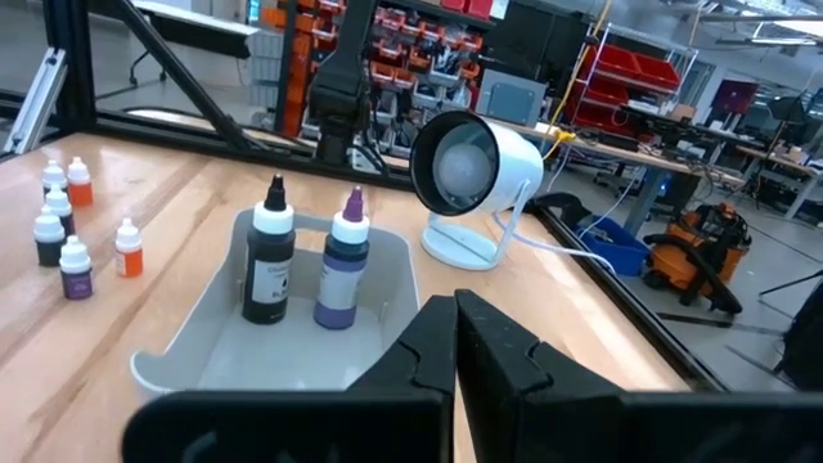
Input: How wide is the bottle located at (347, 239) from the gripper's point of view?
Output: 31 mm
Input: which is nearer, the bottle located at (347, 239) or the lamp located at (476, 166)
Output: the bottle
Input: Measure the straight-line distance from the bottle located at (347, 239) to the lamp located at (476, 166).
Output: 201 mm
